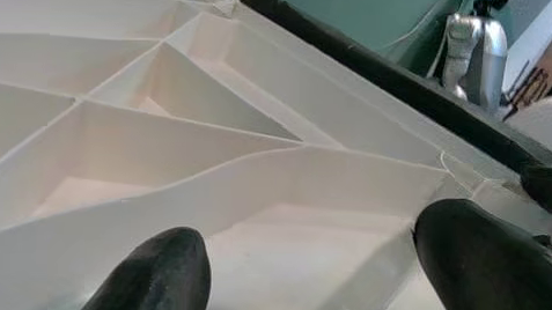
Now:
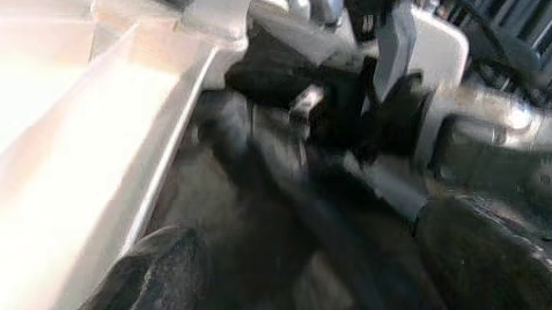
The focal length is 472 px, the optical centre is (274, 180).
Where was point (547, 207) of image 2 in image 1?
out of view
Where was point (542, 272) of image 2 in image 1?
on the gripper
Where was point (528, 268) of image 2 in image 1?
on the gripper
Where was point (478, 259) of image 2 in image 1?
on the gripper
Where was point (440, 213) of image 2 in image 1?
on the gripper
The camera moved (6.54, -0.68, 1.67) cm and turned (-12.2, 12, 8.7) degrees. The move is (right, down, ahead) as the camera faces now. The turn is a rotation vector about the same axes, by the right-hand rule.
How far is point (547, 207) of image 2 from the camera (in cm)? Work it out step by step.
Match in image 1: out of view, so can't triangulate
Depth: about 25.2 cm
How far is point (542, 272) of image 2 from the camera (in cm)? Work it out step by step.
Match in image 1: it moves with the camera, so can't triangulate
Depth: about 6.9 cm
